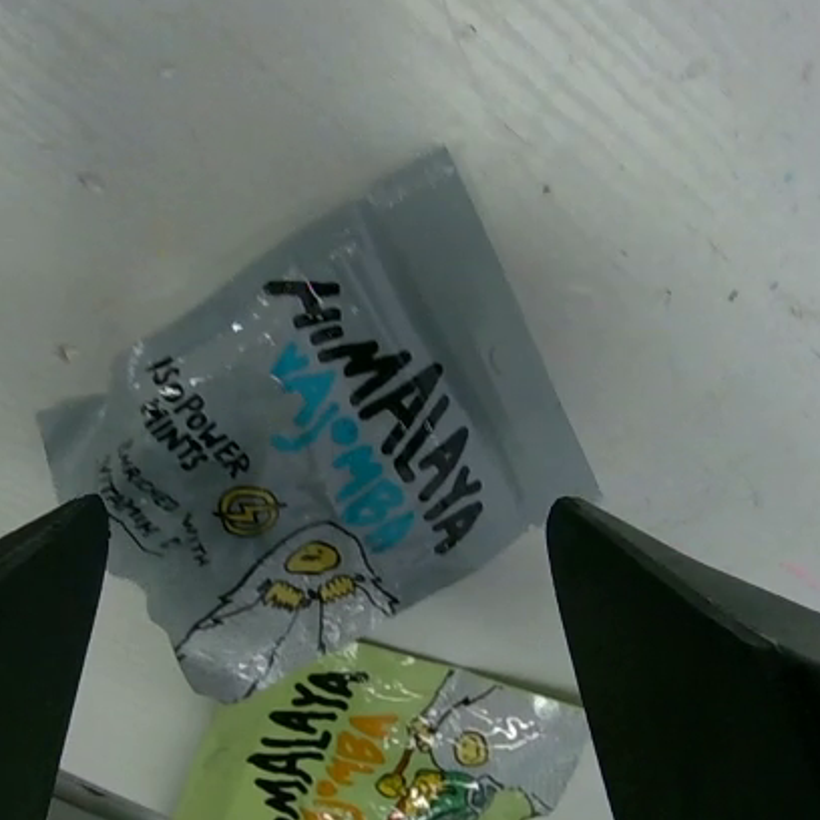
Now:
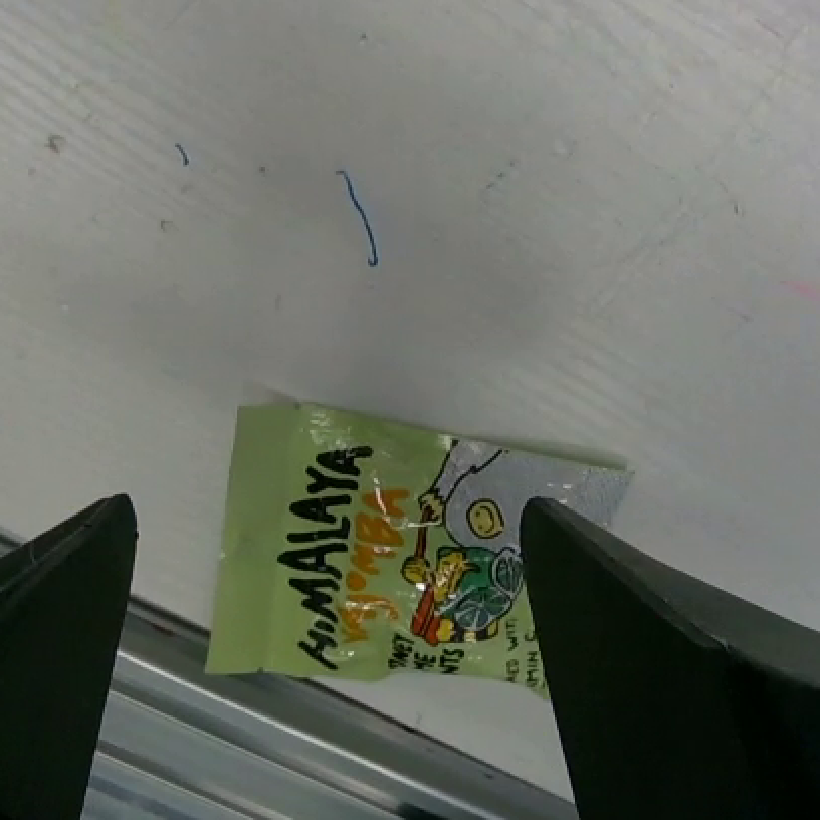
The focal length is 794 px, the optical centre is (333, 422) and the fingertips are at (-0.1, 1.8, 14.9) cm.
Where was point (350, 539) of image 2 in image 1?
[329, 752]
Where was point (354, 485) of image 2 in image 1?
[344, 705]
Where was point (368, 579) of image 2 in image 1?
[340, 789]
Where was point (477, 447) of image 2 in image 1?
[473, 680]
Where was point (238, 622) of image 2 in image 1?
[195, 814]
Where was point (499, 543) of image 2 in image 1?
[479, 771]
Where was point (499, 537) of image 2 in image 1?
[481, 767]
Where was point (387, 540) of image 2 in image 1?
[368, 759]
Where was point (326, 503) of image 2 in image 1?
[310, 716]
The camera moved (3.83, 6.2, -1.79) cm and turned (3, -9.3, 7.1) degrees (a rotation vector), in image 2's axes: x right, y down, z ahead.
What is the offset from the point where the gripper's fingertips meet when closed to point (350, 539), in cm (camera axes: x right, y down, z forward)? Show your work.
Same point in image 1: (329, 752)
Lens distortion: small
With the camera's turn undone = (329, 752) rotated by (-3, 9.3, -7.1) degrees = (506, 798)
Shift in y = 798 - 539 = 259 px
Pixels from centre = 798 - 422 = 376 px
Depth = (focal length * move down - pixels from centre * move ahead) / shift = (794 * 6.2 - 376 * (-1.79)) / 259 = (4922.8 - (-673.04)) / 259 = 5595.84 / 259 = 21.6 cm
Right of the camera = (x - centre x) * depth / focal length = (350 - 333) * 21.6 / 794 = 0.5 cm
Down from the camera = (y - centre y) * depth / focal length = (539 - 422) * 21.6 / 794 = 3.2 cm
Offset = (right, down, depth) - fingertips = (0.5, 3.2, 21.6) - (-0.1, 1.8, 14.9) = (0.6, 1.4, 6.7) cm
Is that point where the fingertips would close? no
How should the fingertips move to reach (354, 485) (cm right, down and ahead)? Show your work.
Same point in image 1: (344, 705)
Lens distortion: small
With the camera's turn undone = (344, 705) rotated by (-3, 9.3, -7.1) degrees = (515, 747)
Shift in y = 747 - 485 = 262 px
Pixels from centre = 747 - 422 = 325 px
Depth = (focal length * move down - pixels from centre * move ahead) / shift = (794 * 6.2 - 325 * (-1.79)) / 262 = (4922.8 - (-581.75)) / 262 = 5504.55 / 262 = 21.0 cm
Right of the camera = (x - centre x) * depth / focal length = (354 - 333) * 21.0 / 794 = 0.6 cm
Down from the camera = (y - centre y) * depth / focal length = (485 - 422) * 21.0 / 794 = 1.7 cm
Offset = (right, down, depth) - fingertips = (0.6, 1.7, 21.0) - (-0.1, 1.8, 14.9) = (0.7, -0.1, 6.1) cm
Is that point where the fingertips would close? no
